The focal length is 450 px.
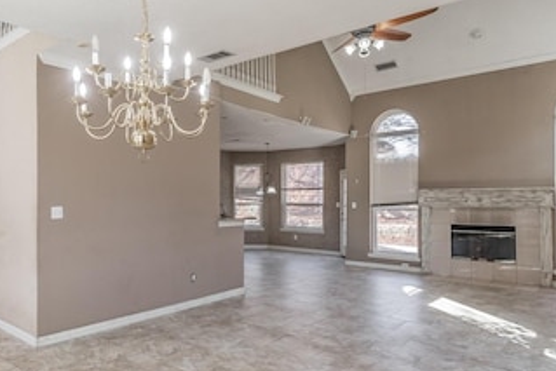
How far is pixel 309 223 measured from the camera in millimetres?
11136

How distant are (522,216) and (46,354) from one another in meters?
7.13

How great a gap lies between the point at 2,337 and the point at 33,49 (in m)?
2.70

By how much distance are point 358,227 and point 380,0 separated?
254 inches

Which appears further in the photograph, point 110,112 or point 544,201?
point 544,201

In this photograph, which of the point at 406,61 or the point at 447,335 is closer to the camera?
the point at 447,335

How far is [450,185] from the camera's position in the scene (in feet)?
27.7

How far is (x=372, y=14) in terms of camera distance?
3.36 meters

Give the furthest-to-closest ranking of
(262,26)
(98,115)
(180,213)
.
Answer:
1. (180,213)
2. (98,115)
3. (262,26)

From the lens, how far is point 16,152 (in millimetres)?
3858

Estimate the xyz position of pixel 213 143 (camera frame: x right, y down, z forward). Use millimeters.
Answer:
(-854, -522, 5559)

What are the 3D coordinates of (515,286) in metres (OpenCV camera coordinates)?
(3.42, 1.54, 7.65)

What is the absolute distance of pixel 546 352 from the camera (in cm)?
440

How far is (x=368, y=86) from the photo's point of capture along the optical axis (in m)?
9.21

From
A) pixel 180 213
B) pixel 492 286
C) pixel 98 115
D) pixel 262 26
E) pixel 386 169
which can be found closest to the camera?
pixel 262 26

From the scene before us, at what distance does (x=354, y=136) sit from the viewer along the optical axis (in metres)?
9.38

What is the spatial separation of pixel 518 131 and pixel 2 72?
750 centimetres

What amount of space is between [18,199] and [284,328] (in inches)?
115

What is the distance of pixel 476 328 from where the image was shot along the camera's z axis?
16.6ft

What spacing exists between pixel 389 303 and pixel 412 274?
2.54 metres

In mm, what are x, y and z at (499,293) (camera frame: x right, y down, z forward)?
(2957, 1526, 7042)

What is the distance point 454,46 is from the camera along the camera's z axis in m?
8.10
